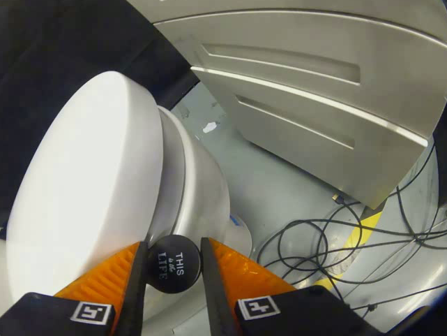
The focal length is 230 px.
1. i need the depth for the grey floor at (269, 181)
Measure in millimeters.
534 millimeters
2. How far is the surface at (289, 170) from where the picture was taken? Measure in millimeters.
527 millimeters
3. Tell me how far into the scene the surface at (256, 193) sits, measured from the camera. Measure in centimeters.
53.3 centimeters
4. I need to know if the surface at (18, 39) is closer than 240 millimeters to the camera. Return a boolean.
false
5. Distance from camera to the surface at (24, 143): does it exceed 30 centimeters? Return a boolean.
true
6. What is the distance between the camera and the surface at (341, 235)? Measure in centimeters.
39.6 centimeters
